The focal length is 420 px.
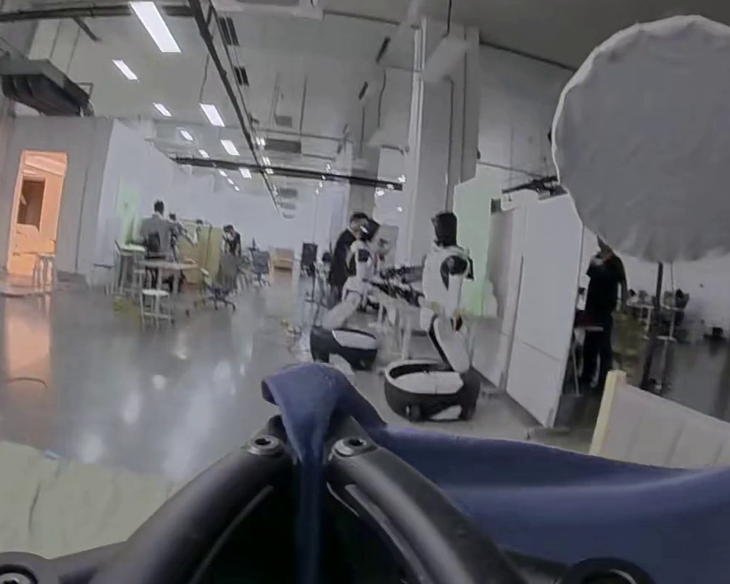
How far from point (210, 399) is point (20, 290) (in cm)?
423.9

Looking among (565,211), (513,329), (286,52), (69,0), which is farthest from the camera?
(286,52)

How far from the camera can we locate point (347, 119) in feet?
26.243

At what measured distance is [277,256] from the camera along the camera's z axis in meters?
7.277

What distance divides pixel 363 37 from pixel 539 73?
3474 millimetres

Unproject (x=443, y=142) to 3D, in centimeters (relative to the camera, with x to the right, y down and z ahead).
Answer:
(130.0, -232.8, 630.6)

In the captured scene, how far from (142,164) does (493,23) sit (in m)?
6.621

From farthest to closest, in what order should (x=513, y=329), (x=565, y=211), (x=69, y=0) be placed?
(x=69, y=0) > (x=513, y=329) > (x=565, y=211)

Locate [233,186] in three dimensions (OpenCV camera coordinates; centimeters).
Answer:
(-244.9, -194.2, 734.8)

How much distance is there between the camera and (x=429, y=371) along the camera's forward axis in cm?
326.9

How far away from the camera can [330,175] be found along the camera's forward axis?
7.618m

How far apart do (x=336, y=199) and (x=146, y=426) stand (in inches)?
239.10

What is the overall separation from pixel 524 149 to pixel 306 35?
14.982ft

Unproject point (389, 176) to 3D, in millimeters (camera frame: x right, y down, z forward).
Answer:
(508, -2235, 7956)

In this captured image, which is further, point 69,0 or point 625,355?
point 69,0

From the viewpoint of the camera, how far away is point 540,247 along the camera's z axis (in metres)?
3.368

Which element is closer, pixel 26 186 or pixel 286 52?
pixel 26 186

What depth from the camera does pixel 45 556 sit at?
58.3 centimetres

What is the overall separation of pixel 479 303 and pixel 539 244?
0.886 meters

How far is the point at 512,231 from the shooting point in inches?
156.24

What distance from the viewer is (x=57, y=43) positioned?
5.018 m

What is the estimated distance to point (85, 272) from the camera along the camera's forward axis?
591.4cm
